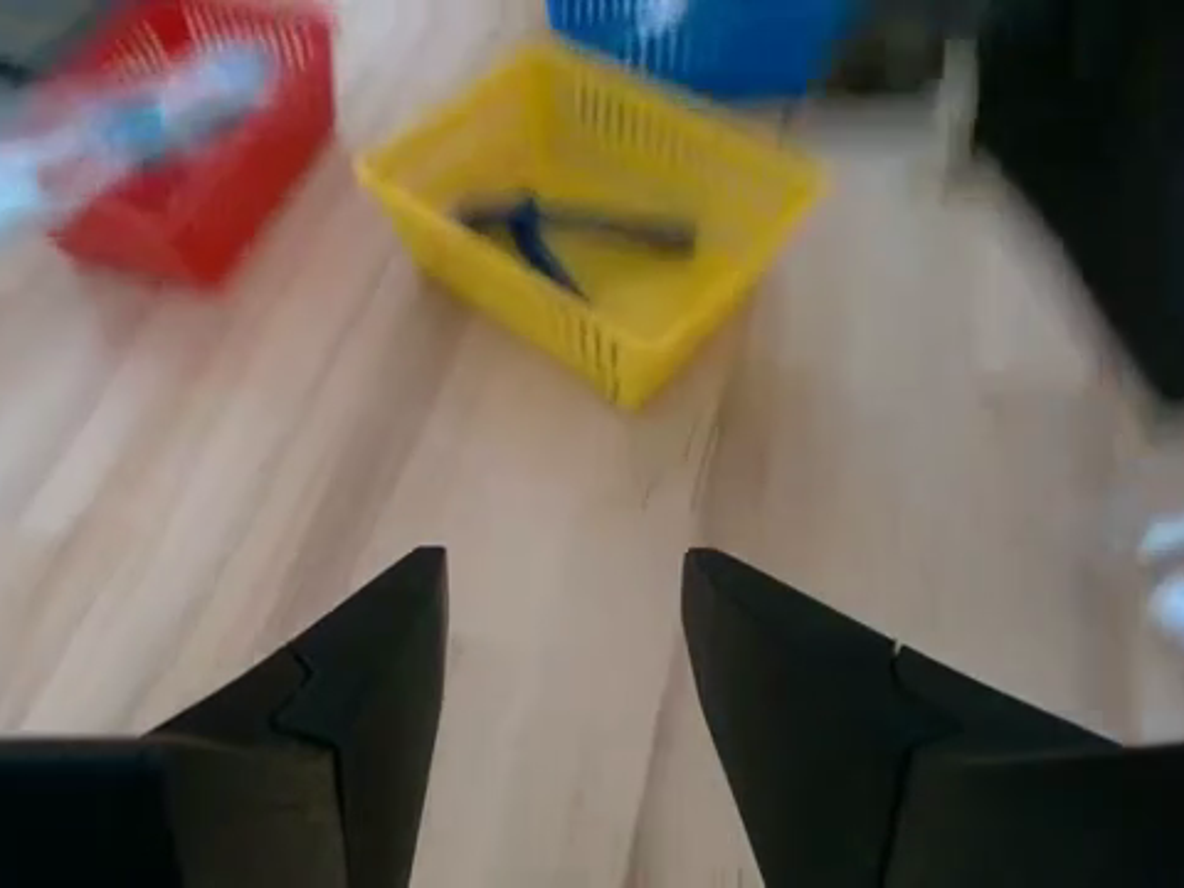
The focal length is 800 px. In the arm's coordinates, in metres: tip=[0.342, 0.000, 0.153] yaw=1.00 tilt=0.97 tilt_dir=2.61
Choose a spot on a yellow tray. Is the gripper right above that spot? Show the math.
Yellow tray: pixel (558, 131)
Spot straight below the gripper: (567, 822)
Gap right in the picture ~ 0.011 m
Gap up in the picture ~ 0.285 m
Picture right, in the arm's axes = (cos(yaw), sin(yaw)) = (cos(1.00), sin(1.00)) = (0.540, 0.841)
Picture up, in the arm's axes = (-sin(yaw), cos(yaw)) = (-0.841, 0.540)
Move = gap right * picture right + gap up * picture up = 0.011 * (0.540, 0.841) + 0.285 * (-0.841, 0.540) = (-0.234, 0.163) m
Goal = tip + move = (0.342, 0.000) + (-0.234, 0.163) = (0.108, 0.163) m
Length of the move = sqrt((-0.234)**2 + 0.163**2) = 0.285 m
Lined up (within 0.02 m)? 0.285 >= 0.02, so no
